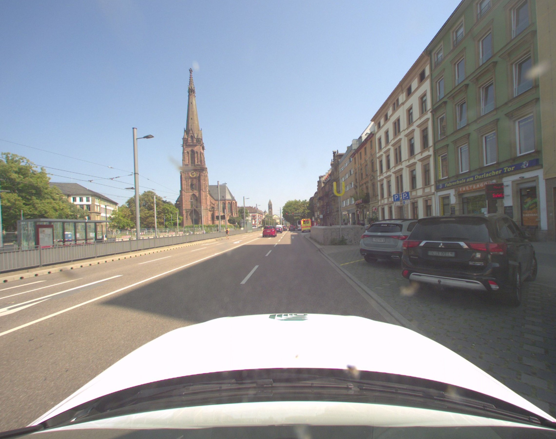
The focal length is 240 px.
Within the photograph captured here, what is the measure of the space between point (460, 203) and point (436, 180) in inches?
138

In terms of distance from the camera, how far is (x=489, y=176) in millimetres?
15274

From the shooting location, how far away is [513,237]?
4.50 m

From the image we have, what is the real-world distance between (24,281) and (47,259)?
2.55 metres

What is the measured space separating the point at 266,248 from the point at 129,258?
858cm

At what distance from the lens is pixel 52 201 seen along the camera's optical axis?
62.3m

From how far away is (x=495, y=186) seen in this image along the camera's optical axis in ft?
46.7

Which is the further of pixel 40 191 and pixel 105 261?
pixel 40 191

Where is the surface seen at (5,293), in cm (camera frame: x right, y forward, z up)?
(-760, 680, -204)

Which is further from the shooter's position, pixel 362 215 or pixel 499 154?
pixel 362 215

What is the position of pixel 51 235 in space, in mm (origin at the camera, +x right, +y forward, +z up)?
(-20251, 21749, -1435)

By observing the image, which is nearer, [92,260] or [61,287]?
[61,287]

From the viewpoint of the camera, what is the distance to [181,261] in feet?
36.7

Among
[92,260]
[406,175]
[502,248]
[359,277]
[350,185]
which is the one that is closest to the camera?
[502,248]

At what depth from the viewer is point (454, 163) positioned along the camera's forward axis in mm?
18914

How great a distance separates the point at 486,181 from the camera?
15.6m

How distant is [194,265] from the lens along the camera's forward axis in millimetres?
9749

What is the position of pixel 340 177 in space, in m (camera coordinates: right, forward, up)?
(16.44, 61.91, 10.76)

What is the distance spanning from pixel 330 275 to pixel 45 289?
8206mm

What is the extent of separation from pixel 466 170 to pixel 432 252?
19.1 m

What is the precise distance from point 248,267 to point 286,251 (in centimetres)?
571

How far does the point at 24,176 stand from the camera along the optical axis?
5920 cm

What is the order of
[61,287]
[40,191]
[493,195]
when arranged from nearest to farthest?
1. [61,287]
2. [493,195]
3. [40,191]
